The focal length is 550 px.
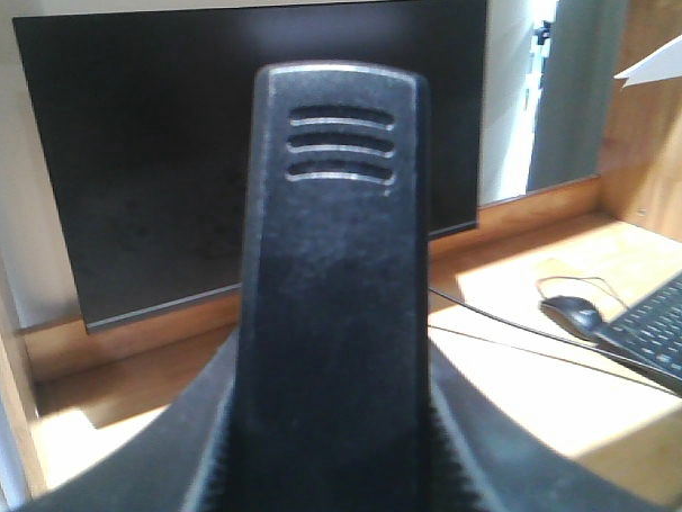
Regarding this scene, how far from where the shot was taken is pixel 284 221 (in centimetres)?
9.2

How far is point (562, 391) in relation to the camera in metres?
0.727

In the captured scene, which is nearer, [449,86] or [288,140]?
[288,140]

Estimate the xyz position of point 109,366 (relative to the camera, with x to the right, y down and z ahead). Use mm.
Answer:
(-326, 155, 796)

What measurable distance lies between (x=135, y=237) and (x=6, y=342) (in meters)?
0.151

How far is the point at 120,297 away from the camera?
23.60 inches

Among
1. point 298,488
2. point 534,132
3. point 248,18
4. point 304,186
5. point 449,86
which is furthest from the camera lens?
point 534,132

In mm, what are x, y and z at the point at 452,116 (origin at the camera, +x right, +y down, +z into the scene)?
(145, -182, 730)

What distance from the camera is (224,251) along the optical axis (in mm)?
637

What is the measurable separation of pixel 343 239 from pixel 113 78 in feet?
1.660

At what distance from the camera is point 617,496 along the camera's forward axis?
6.3cm

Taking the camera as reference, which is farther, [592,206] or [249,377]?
[592,206]

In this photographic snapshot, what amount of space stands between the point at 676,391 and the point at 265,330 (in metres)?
0.790

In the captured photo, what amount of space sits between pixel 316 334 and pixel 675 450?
69.4 cm

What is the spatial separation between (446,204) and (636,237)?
1.745 feet

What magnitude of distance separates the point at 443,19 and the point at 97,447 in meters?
0.647

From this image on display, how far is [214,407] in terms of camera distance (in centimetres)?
8.4

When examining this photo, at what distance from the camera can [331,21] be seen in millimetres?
596

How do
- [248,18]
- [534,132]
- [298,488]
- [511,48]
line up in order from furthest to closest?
1. [534,132]
2. [511,48]
3. [248,18]
4. [298,488]

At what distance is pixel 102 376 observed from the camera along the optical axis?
778mm

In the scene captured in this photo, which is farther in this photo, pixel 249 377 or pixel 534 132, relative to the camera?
pixel 534 132

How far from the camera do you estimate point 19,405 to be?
0.535m

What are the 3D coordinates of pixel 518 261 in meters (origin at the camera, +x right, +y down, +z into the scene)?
(0.325, 0.010, 1.052)
